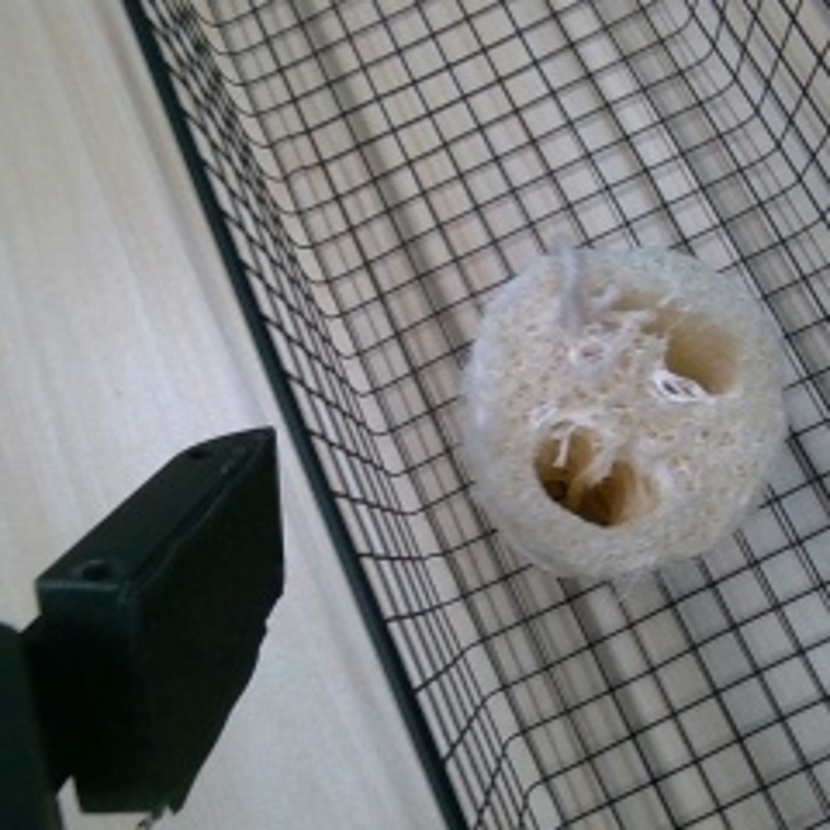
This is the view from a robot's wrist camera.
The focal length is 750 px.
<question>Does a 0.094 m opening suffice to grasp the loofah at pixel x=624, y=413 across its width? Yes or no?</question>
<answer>Yes.</answer>
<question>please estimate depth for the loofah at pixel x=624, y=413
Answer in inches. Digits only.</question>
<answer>5.4</answer>
